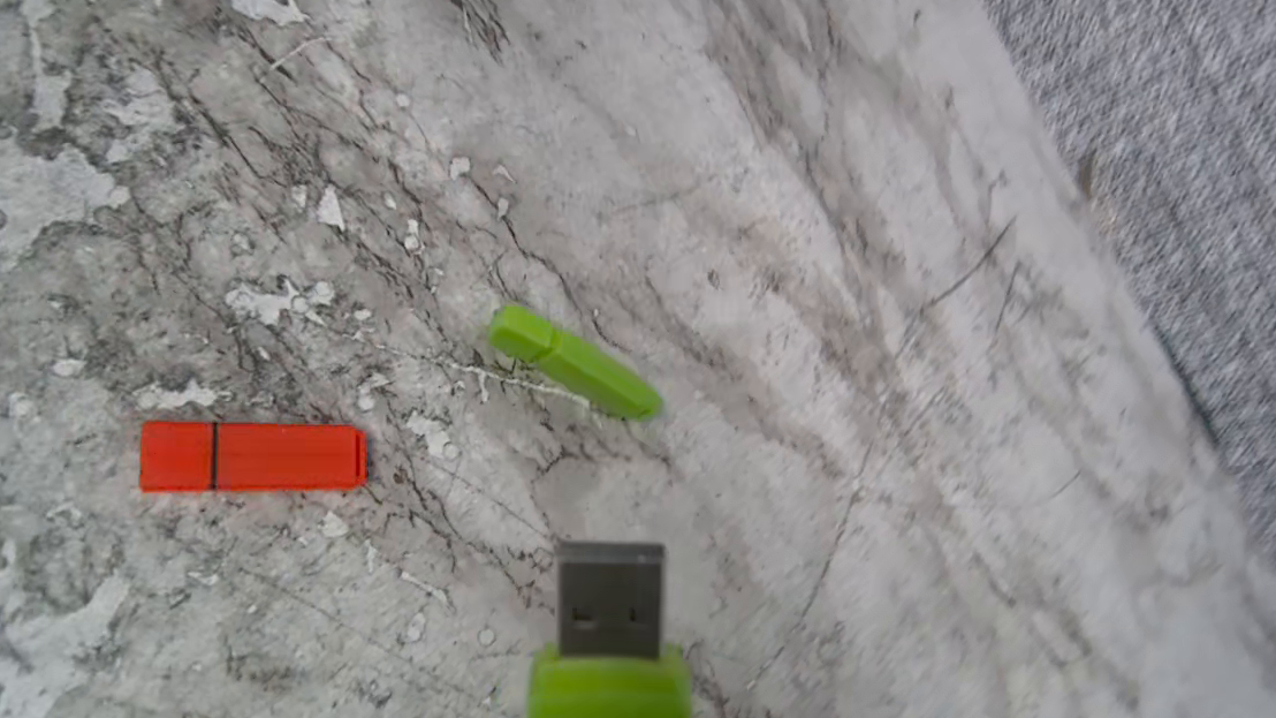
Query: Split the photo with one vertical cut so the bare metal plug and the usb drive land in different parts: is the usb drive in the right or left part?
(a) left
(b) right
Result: a
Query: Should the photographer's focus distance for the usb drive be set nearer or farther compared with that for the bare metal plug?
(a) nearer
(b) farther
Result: b
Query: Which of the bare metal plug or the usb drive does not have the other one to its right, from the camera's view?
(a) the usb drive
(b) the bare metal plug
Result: b
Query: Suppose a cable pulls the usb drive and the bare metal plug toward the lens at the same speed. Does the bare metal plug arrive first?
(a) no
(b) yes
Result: b
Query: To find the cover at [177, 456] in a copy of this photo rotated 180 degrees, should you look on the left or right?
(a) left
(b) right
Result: b
